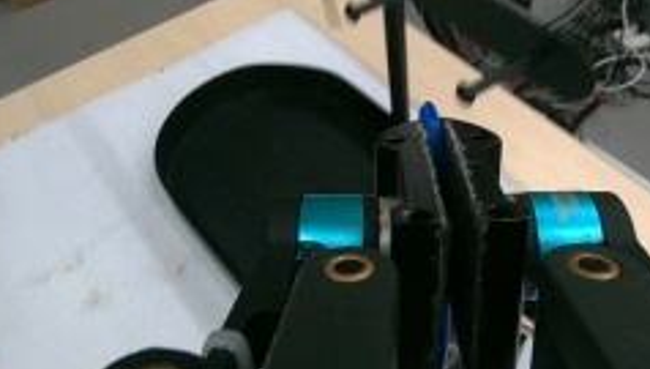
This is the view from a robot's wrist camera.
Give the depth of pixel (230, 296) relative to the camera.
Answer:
38.1 cm.
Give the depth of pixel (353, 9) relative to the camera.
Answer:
24.2 cm.
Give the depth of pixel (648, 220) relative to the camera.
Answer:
40.2 cm.
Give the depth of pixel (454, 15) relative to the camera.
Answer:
24.1 cm.
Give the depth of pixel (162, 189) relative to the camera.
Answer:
44.3 cm.
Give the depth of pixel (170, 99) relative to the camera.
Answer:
50.3 cm.
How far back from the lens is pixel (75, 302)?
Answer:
39.3 cm.
